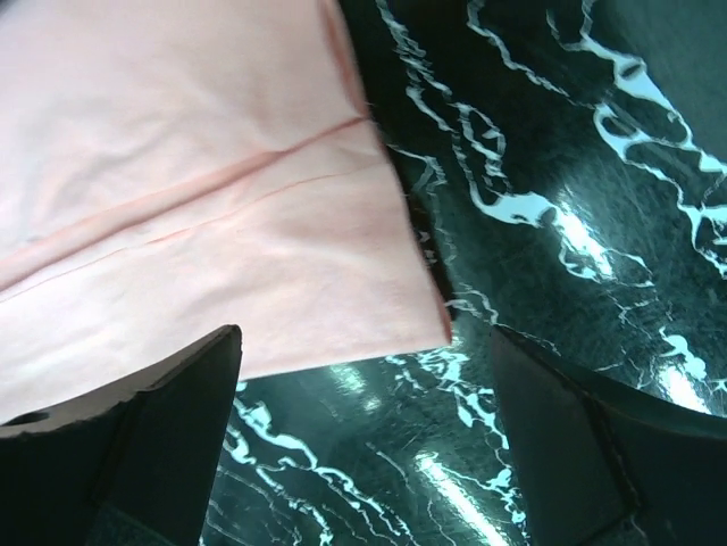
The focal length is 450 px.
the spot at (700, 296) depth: 7.6 in
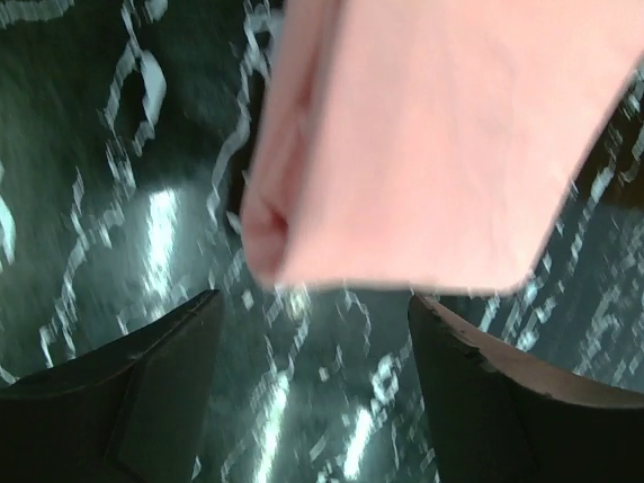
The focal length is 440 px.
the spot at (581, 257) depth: 16.2 in
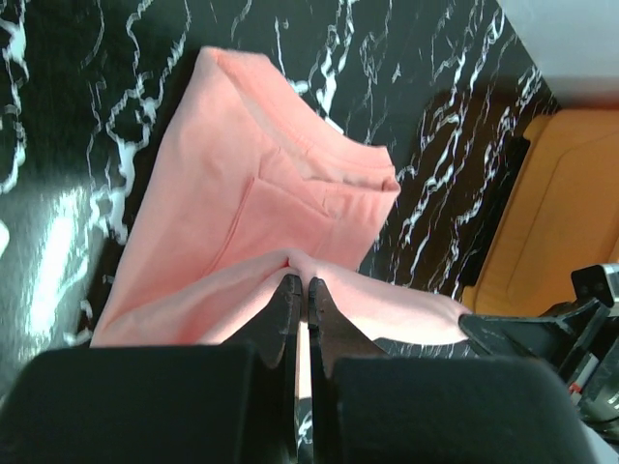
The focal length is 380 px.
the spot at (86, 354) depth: 1.3 in
